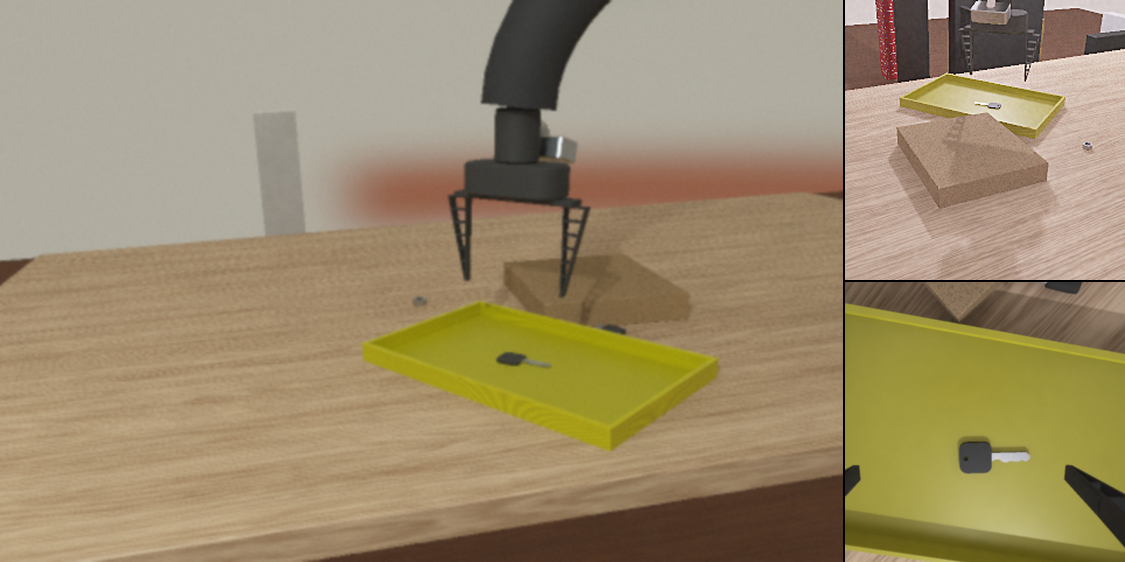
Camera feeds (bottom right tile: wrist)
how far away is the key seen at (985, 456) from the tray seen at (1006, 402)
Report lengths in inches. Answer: around 1.9 inches
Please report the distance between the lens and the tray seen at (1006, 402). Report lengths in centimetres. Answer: around 20.1 centimetres
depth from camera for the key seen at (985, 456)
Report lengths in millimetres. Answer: around 207 millimetres
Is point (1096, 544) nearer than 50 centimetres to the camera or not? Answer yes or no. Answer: yes
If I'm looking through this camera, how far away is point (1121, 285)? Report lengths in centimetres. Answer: around 18.9 centimetres
